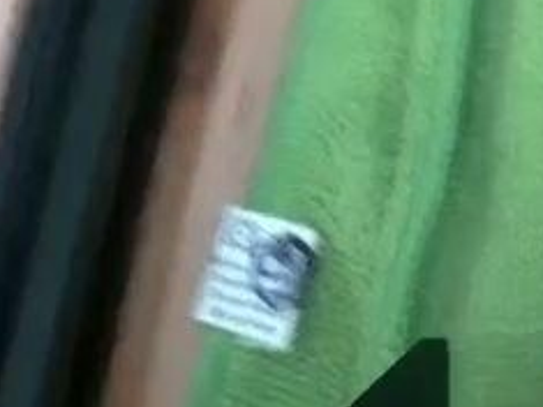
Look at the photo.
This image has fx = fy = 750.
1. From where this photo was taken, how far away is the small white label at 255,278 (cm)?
Approximately 13.0 cm
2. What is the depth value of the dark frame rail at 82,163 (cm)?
Approximately 13.5 cm
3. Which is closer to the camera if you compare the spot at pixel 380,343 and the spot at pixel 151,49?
The spot at pixel 380,343
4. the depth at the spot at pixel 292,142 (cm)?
Approximately 13.4 cm
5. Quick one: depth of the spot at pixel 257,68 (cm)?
Approximately 14.2 cm
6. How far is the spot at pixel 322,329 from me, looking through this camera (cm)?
Approximately 12.7 cm
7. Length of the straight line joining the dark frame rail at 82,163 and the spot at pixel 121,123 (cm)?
Approximately 1.0 cm
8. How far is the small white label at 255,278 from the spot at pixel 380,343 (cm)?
Approximately 2.4 cm
